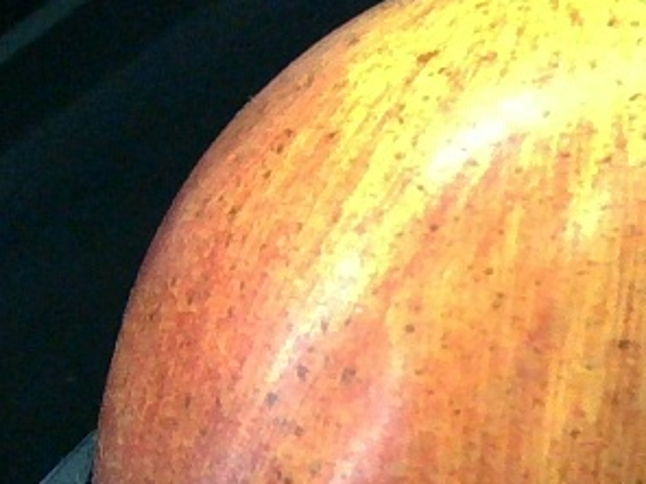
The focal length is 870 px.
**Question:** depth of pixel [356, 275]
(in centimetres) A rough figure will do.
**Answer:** roughly 6cm

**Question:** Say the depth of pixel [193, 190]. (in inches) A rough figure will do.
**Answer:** roughly 3in

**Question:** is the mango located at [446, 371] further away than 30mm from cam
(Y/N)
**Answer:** Y

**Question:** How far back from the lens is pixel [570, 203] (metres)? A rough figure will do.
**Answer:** roughly 0.06m

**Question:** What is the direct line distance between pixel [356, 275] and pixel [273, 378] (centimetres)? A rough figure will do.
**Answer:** roughly 1cm

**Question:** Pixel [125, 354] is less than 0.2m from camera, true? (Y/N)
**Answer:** Y

